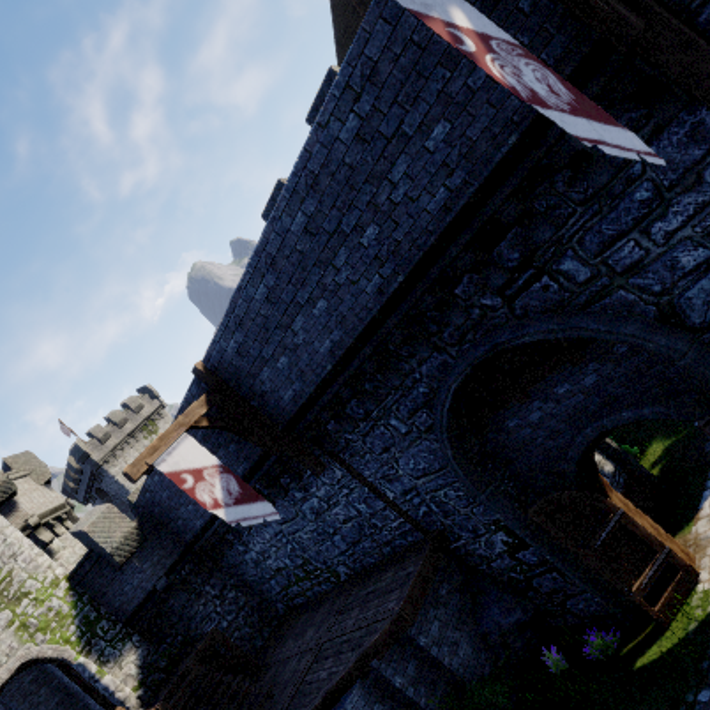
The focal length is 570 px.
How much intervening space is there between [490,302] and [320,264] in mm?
2996

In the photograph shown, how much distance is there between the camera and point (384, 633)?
462 inches

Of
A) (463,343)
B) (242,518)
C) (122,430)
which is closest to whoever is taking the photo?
(463,343)

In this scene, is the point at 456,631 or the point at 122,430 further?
the point at 122,430

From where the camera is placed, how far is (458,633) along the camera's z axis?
1275cm

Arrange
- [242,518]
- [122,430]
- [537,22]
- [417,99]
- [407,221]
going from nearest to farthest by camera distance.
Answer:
[537,22] < [417,99] < [407,221] < [242,518] < [122,430]

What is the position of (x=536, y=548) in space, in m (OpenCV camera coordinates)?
(3.75, 4.16, 12.24)

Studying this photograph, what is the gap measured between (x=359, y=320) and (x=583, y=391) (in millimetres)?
4395

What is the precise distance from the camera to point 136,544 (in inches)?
729

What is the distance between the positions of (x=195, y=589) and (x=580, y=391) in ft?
49.0

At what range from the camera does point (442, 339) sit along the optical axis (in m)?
10.7

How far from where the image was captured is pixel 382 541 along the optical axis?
14.9 meters

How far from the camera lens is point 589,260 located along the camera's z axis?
893 cm

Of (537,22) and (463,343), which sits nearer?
(537,22)

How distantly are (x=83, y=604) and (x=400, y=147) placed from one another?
18.0 meters

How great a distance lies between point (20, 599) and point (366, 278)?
1643cm

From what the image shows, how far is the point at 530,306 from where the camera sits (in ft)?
31.7

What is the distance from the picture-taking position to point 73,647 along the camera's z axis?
17052 millimetres

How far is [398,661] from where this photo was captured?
11935 mm

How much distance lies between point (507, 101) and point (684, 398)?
19.7 ft

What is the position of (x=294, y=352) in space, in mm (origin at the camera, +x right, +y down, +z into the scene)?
(-1339, -8, 11876)

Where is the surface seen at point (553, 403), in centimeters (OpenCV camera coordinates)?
(379, 102, 1161)

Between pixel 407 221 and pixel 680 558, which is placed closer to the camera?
pixel 407 221
